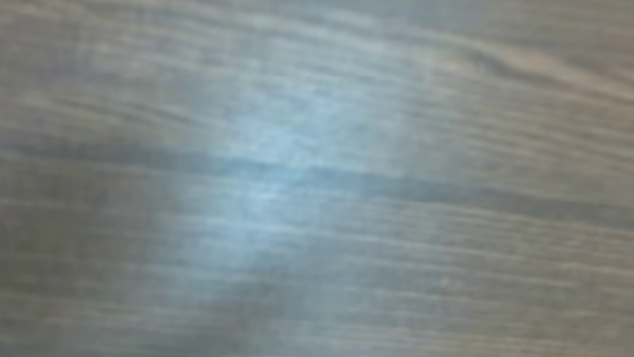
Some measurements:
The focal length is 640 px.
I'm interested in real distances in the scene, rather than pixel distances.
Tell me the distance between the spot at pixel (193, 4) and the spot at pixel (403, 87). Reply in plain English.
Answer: That's roughly 0.102 m.
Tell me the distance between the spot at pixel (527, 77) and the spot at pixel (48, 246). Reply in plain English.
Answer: That's roughly 0.234 m.
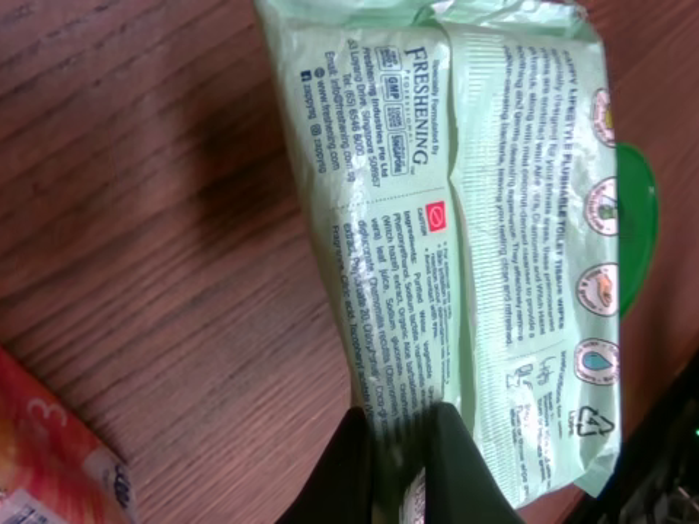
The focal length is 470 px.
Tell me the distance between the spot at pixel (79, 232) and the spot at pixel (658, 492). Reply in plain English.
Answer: That's roughly 0.436 m.
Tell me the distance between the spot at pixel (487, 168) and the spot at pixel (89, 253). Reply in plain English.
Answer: That's roughly 0.120 m.
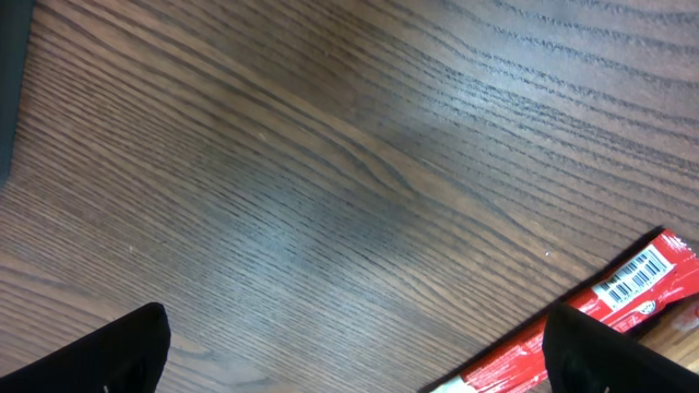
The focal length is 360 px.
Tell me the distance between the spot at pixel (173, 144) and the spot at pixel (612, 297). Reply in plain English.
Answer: That's roughly 0.225 m.
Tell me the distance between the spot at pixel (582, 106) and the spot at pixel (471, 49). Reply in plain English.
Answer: That's roughly 0.054 m.
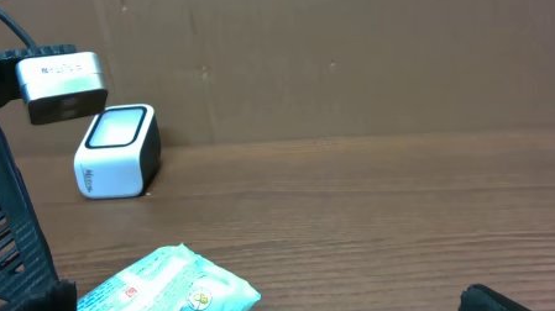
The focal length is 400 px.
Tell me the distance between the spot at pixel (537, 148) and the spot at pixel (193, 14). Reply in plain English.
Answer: That's roughly 0.502 m.
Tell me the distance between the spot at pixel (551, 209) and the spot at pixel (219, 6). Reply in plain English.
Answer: That's roughly 0.472 m.
